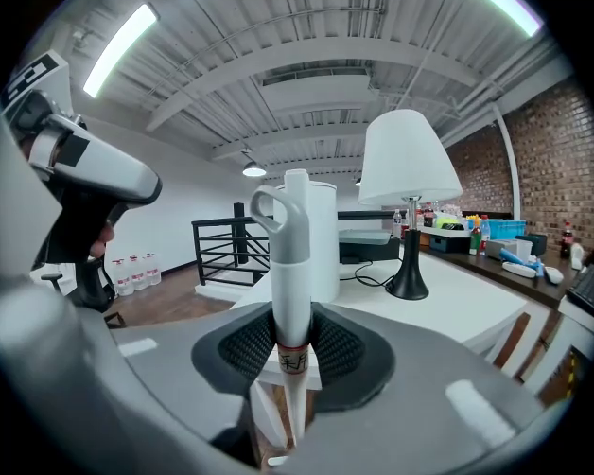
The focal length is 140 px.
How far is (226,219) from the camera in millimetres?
1546

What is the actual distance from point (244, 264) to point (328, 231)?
8.649ft

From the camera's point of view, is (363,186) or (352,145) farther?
(352,145)

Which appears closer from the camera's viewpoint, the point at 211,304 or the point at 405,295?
the point at 405,295

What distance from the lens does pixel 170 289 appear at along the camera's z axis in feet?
5.477

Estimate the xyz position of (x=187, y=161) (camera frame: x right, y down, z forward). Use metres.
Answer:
(-2.391, -1.649, 2.416)

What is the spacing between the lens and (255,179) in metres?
4.975

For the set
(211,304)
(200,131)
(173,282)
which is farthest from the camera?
(200,131)

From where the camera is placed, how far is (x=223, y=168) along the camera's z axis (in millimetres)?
3517

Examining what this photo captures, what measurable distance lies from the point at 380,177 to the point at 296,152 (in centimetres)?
432.5

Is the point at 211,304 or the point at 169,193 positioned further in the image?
the point at 169,193

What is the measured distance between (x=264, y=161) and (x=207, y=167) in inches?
72.59

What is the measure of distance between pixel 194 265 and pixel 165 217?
1.260 metres

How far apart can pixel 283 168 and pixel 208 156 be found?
2.389 meters

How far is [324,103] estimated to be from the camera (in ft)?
5.236

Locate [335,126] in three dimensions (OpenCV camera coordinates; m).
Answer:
(0.811, -2.334, 2.469)

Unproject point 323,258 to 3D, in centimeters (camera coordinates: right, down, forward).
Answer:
(4.5, 3.7, 24.3)

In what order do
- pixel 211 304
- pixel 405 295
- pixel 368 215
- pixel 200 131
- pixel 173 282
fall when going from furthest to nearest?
1. pixel 200 131
2. pixel 173 282
3. pixel 211 304
4. pixel 368 215
5. pixel 405 295

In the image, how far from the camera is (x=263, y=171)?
2.785 meters

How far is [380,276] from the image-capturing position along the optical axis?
356 mm

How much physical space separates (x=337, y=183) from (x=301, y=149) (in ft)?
6.384

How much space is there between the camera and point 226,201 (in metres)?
3.781

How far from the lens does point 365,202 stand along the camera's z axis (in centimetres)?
27.9
